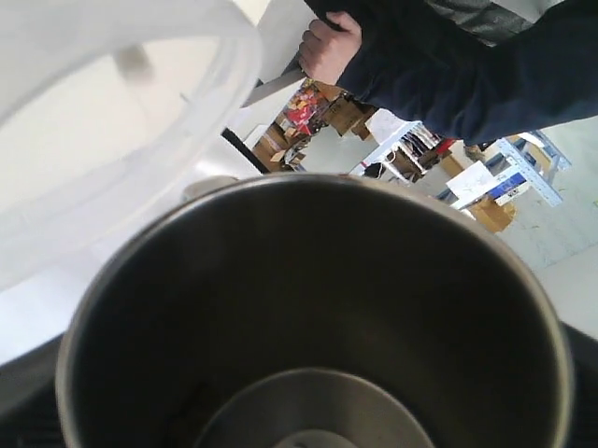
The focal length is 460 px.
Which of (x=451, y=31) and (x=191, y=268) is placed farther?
(x=451, y=31)

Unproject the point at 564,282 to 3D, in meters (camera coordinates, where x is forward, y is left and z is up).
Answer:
(4.081, -2.337, -0.674)

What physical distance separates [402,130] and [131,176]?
11.924ft

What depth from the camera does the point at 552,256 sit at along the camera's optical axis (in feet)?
14.508

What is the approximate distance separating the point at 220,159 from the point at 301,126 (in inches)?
166.35

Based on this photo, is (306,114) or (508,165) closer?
(508,165)

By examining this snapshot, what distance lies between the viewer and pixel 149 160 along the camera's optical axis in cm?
14.3

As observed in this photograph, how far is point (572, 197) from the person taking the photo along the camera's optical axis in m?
4.112

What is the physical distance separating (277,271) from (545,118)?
74.9 cm

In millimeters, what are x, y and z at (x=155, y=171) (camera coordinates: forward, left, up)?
(144, 44, 11)

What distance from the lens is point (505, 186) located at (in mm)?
3579

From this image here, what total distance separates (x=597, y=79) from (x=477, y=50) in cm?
34.8

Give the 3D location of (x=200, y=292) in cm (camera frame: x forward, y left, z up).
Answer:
(9.7, 2.1, -1.8)

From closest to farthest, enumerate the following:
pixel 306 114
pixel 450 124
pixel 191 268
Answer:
pixel 191 268 → pixel 450 124 → pixel 306 114

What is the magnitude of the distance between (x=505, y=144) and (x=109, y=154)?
3754 millimetres

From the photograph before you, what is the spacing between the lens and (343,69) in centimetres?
80.2

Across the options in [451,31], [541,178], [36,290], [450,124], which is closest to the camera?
[36,290]

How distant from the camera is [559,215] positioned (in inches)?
166.13

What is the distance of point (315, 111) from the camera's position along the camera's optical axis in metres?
4.835

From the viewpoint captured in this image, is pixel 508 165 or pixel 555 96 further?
pixel 508 165

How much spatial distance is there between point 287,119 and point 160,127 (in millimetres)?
4685

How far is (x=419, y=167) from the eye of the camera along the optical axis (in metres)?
3.751

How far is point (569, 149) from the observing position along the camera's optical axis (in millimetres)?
3960
